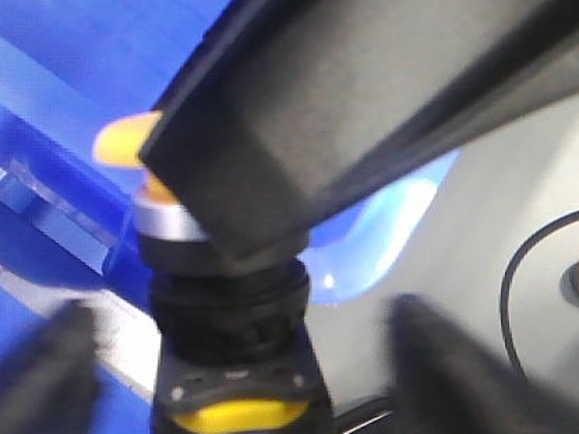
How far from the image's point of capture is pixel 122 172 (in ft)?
0.646

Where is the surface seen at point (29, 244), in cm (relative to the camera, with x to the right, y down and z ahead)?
(-12.9, 1.4, 33.6)

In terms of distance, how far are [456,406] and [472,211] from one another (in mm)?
1290

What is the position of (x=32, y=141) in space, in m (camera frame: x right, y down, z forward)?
(-0.080, -0.024, 0.210)

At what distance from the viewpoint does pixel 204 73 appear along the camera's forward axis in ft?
0.311

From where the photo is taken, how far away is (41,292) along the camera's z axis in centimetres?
32.6

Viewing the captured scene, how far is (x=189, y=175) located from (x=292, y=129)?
0.059 feet

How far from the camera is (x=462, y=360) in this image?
0.105m

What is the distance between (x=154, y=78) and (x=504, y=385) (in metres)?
0.329

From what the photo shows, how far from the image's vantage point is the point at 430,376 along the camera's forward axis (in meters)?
0.119

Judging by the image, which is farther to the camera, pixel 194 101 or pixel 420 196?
pixel 420 196

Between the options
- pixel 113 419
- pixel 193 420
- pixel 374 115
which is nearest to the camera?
pixel 374 115

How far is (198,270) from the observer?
0.112m

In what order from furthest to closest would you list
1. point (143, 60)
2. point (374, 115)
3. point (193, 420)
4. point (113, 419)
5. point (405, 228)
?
point (143, 60)
point (405, 228)
point (113, 419)
point (193, 420)
point (374, 115)

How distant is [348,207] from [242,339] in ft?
0.101

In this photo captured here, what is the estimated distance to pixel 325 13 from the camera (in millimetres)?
88

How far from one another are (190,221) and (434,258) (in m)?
1.234

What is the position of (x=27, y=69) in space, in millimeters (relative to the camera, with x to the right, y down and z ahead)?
(-77, -43, 195)

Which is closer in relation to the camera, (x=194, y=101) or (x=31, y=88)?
(x=194, y=101)

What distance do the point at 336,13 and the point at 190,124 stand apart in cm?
2.6

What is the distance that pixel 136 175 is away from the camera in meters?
0.197

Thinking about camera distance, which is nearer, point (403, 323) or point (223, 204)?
point (223, 204)

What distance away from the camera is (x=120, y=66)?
385 millimetres
